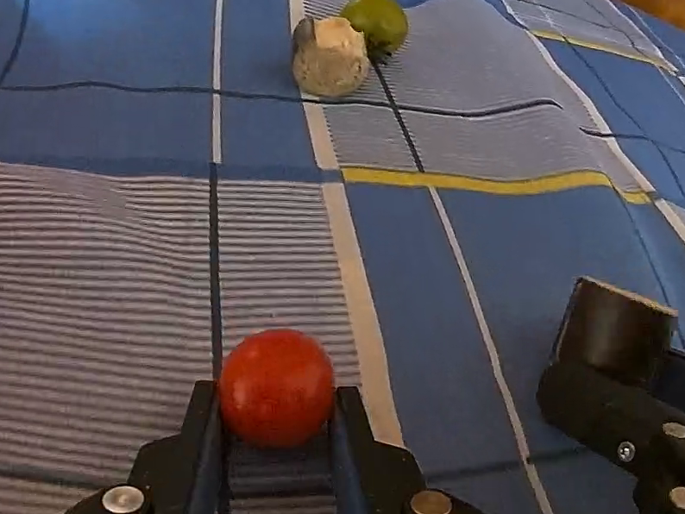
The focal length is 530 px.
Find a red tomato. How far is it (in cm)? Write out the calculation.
Location: (275, 378)
Edge pixels: (276, 329), (276, 447)
Apparent size = 447 - 329 = 118 px
Real size ~ 2.5 cm
Distance from the camera = focal length * real size / apparent size = 530 * 2.5 / 118 = 11.2 cm
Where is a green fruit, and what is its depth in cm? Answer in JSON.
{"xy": [375, 16], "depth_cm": 22.8}
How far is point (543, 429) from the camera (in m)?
0.13
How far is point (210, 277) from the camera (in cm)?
15.1
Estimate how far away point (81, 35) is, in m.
0.22
